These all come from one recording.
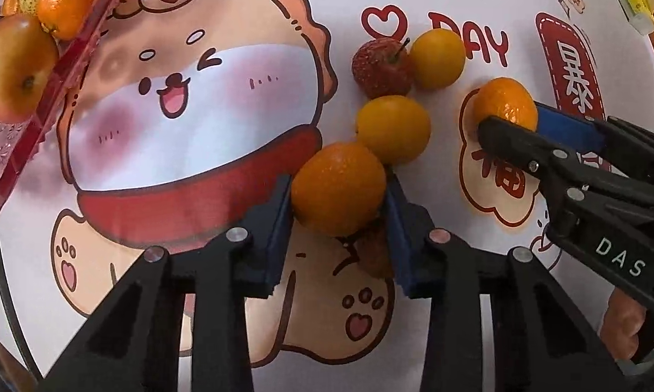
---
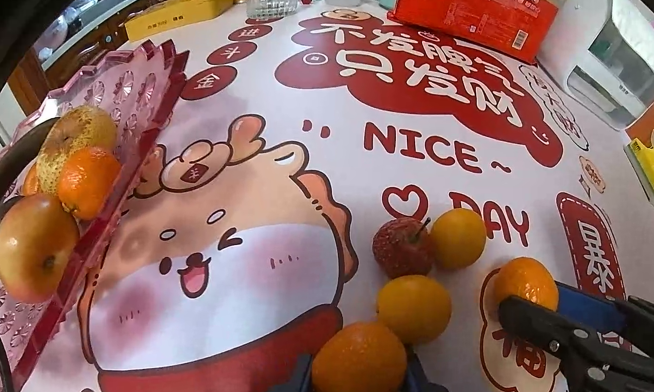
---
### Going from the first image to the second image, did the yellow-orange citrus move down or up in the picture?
down

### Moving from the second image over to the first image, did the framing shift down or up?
down

